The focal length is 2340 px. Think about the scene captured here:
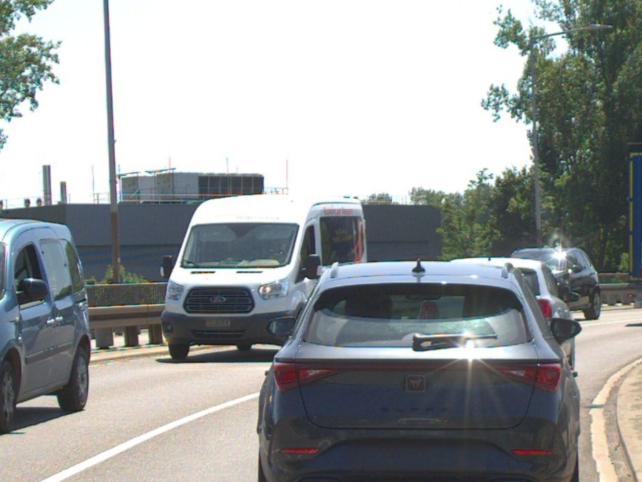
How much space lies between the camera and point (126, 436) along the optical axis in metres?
19.1

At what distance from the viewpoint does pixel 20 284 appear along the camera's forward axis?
68.9 ft

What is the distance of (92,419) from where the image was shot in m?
20.8

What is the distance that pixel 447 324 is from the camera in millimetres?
11694

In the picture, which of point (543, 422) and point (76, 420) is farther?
point (76, 420)

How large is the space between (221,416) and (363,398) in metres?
9.93

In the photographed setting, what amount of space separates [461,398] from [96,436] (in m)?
8.18

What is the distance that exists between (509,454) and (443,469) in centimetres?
34

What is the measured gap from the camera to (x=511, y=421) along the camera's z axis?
453 inches

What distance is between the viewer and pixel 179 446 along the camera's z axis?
18.2 metres

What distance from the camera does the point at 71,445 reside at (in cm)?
1834

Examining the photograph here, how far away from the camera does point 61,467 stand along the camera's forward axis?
16503mm

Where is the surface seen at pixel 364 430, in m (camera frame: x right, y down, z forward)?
(0.21, 0.92, 11.44)

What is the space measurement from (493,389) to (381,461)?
0.76 m

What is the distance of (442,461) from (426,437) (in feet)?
0.57

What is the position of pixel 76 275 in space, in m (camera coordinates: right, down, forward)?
(-2.22, 0.31, 21.25)

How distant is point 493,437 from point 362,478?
670mm

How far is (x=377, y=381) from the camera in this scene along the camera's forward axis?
1153cm

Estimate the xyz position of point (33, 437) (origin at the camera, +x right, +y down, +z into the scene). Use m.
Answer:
(-2.36, 1.60, 19.15)
